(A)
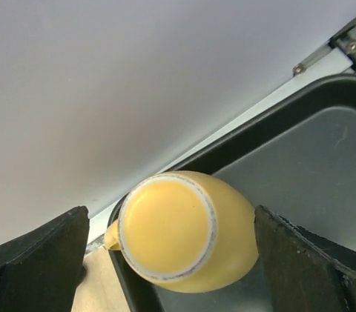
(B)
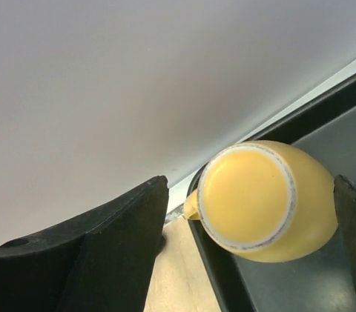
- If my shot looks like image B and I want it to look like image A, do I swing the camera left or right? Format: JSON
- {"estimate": "right"}
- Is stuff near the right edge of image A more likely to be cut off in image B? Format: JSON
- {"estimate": "yes"}
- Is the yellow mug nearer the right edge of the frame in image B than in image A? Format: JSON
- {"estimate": "yes"}
